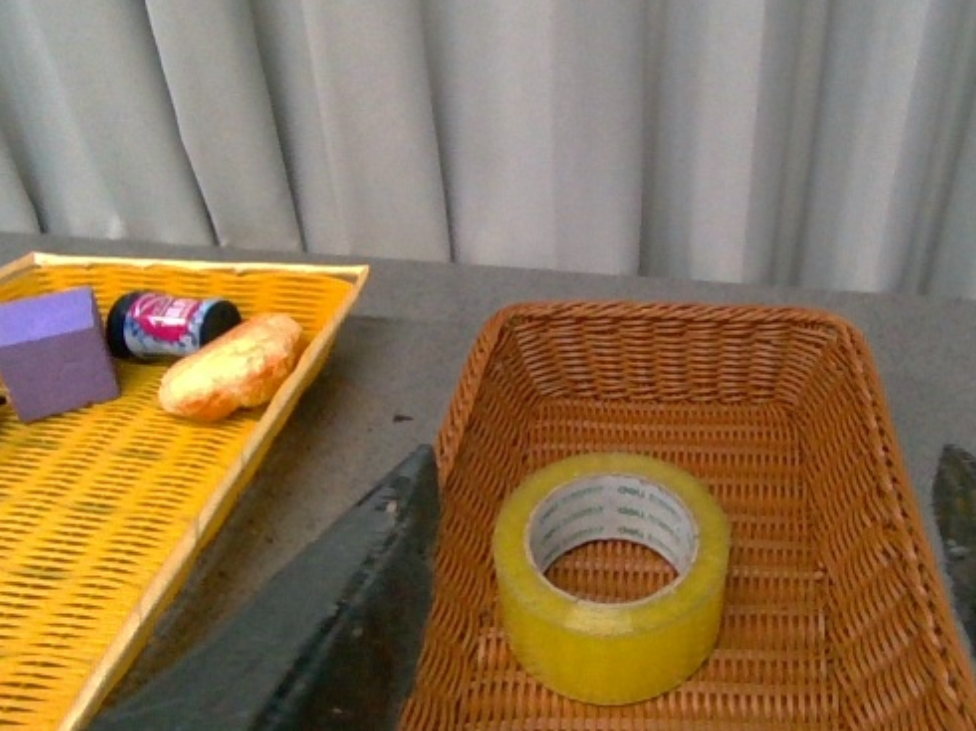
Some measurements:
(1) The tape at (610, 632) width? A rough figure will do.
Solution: 10cm
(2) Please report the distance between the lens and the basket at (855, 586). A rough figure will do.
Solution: 38cm
